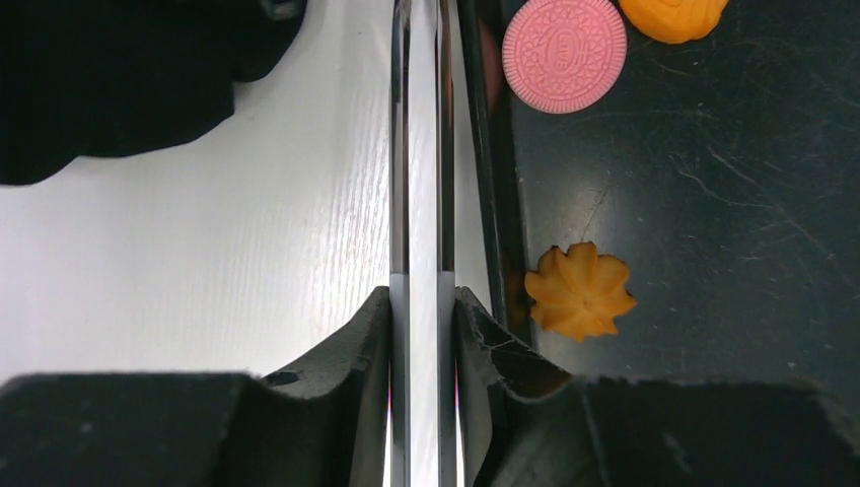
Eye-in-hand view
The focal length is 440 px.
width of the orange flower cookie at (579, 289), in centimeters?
Approximately 4.0 centimeters.
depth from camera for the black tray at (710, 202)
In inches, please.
Roughly 6.8 inches from the viewpoint.
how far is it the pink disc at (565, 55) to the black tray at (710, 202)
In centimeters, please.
I'd say 8.2 centimeters.
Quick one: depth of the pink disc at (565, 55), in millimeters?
I'd estimate 163 millimeters.
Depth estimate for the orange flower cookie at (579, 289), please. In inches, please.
Roughly 7.1 inches from the viewpoint.
